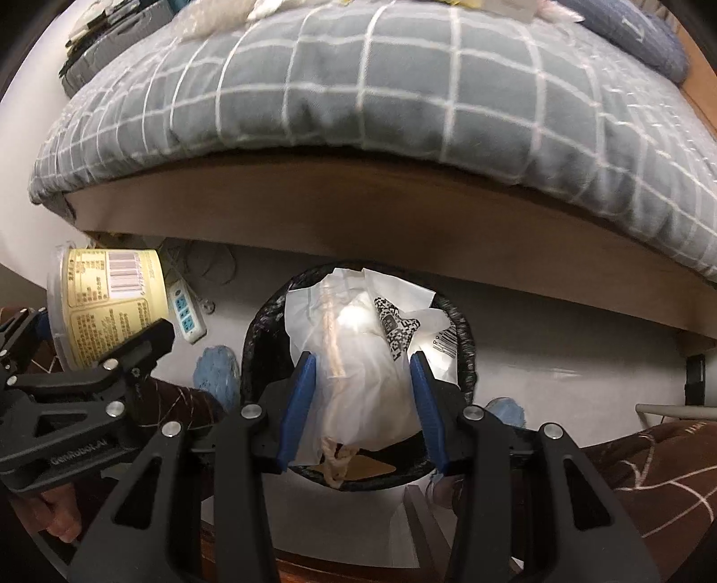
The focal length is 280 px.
the depth at the bin @ x=269, y=341, in cm? No need to be exact. Digits only. Answer: 33
Depth of the white bag @ x=359, y=359 from the viewer, in cm? No need to be exact. Digits only. Answer: 10
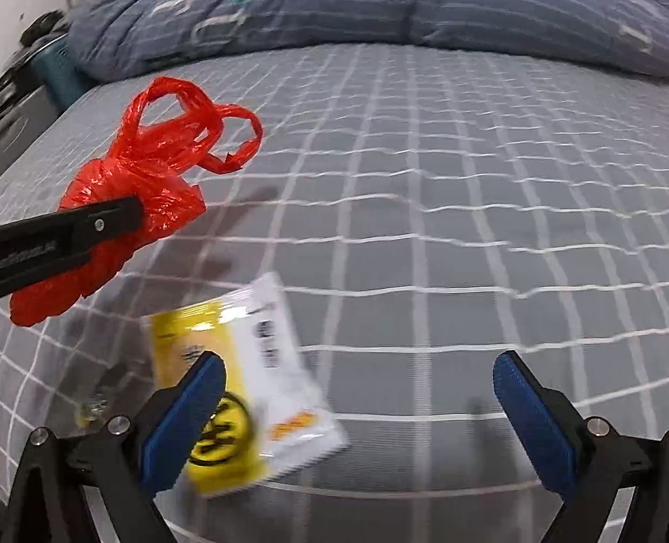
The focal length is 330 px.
the depth at pixel x=274, y=161, in cm? No need to be exact. Digits only. Answer: 29
Depth of the sheet @ x=462, y=237 from the viewer, in cm? No need to be exact. Digits only. Answer: 20
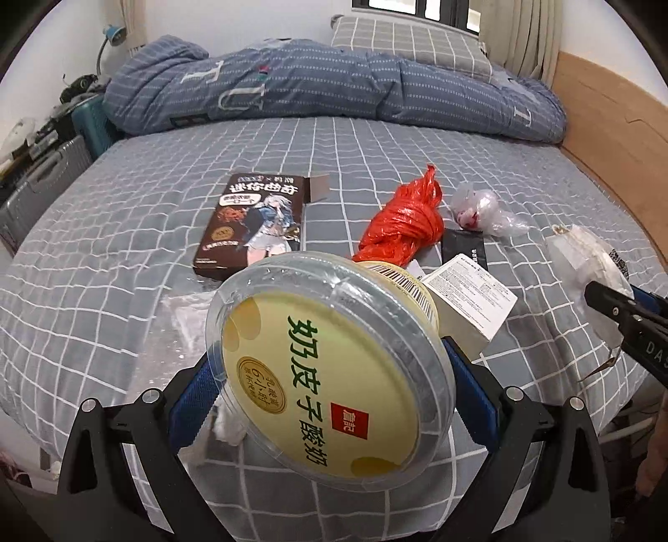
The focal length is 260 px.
the depth at pixel x=330, y=110, in cm? No need to be exact. Digits only. Answer: 63
Depth of the quilt @ x=334, y=84 from the viewer, in cm? No need to be exact. Digits only. Answer: 56
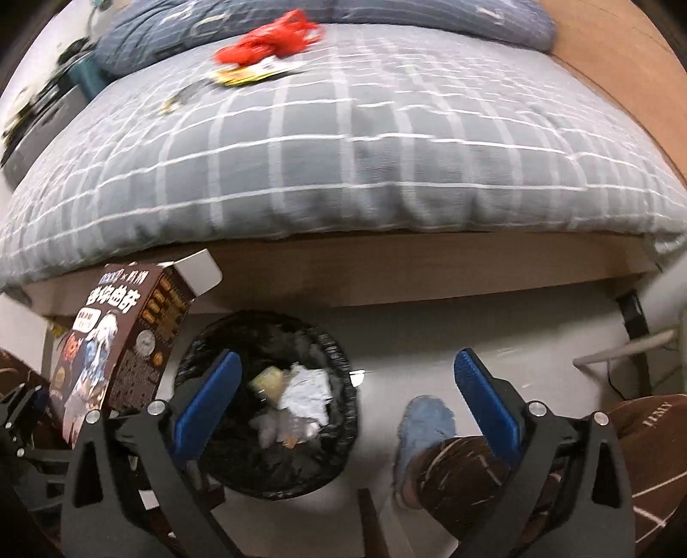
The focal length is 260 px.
the depth at the trash bin @ x=275, y=407, in cm? No need to be exact. Digits only. Answer: 50
Depth of pixel x=208, y=462 from the viewer, in cm? No need to be exact. Digits only. Answer: 27
